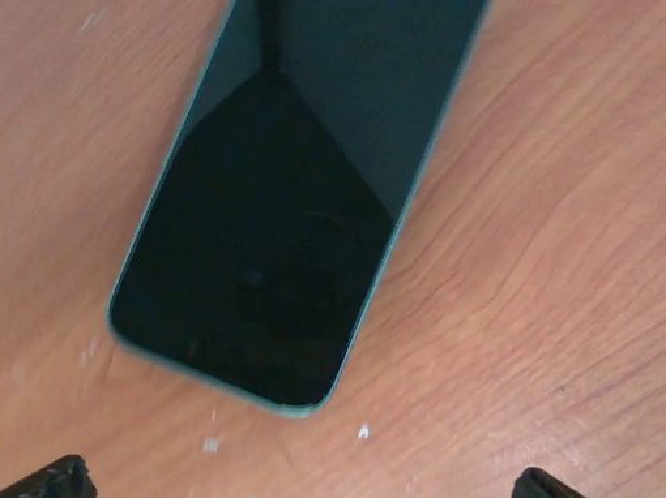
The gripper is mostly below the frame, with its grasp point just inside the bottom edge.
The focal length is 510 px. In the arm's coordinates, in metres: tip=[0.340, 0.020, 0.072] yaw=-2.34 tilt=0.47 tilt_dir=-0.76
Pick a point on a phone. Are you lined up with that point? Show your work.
Phone: pixel (285, 189)
Spot straight below the gripper: (306, 417)
Error right in the image ≈ -0.006 m
Error up in the image ≈ 0.068 m
Image right, in the arm's axes = (cos(yaw), sin(yaw)) = (cos(-2.34), sin(-2.34)) = (-0.696, -0.718)
Image up, in the arm's axes = (-sin(yaw), cos(yaw)) = (0.718, -0.696)
Move = error right · image right + error up · image up = -0.006 · (-0.696, -0.718) + 0.068 · (0.718, -0.696) = (0.053, -0.043) m
Target = tip + move = (0.340, 0.020) + (0.053, -0.043) = (0.393, -0.023) m
Distance to move = √(0.053² + (-0.043)²) = 0.068 m
Lined up (within 0.02 m)? 0.068 ≥ 0.02, so no
